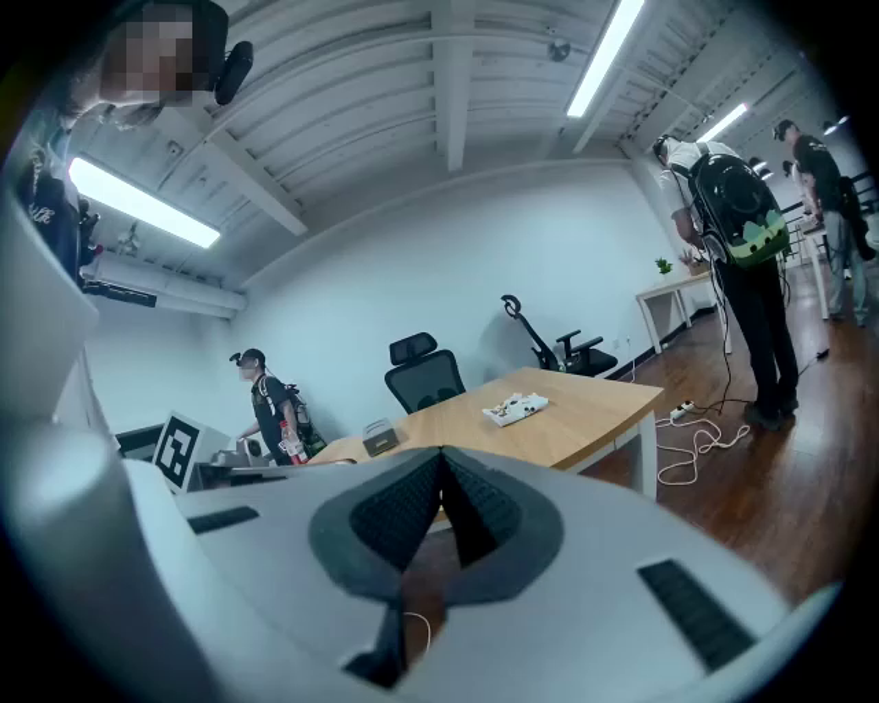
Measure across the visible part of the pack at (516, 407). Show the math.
True size ≈ 15.6 cm
Edges: (491, 420), (541, 395)
Apparent size = √((541 − 491)² + (420 − 395)²) = 56 px
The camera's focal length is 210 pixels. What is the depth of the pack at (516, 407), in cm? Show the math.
Distance from the camera = focal length × true size ÷ apparent size = 210 × 15.6 ÷ 56 = 58.5 cm
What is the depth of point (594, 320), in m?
1.903
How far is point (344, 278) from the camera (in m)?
1.917
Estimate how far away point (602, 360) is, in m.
1.296
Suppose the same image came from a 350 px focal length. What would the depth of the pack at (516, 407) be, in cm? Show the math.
Distance from the camera = focal length × true size ÷ apparent size = 350 × 15.6 ÷ 56 = 97.5 cm
